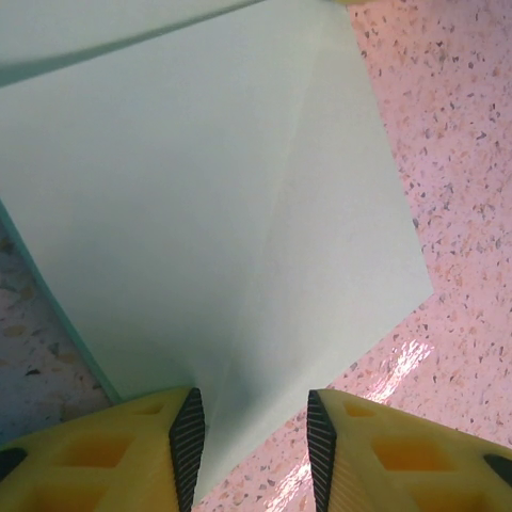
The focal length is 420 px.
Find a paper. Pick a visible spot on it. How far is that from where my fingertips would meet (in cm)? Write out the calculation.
Where the fingertips would meet: at (253, 408), depth ≈ 9.3 cm
Paper: at (193, 213), depth ≈ 9.1 cm
Forward = object depth − fingertip depth = 9.1 − 9.3 = -0.2 cm
Right of the fingertips ≈ -1.3 cm
Down from the fingertips ≈ -4.3 cm
Total distance = √(forward² + right² + down²) = √((-0.2)² + (-1.3)² + (-4.3)²) = 4.5 cm
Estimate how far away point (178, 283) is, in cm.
9.0
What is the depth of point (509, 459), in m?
0.060
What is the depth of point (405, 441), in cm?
6.8
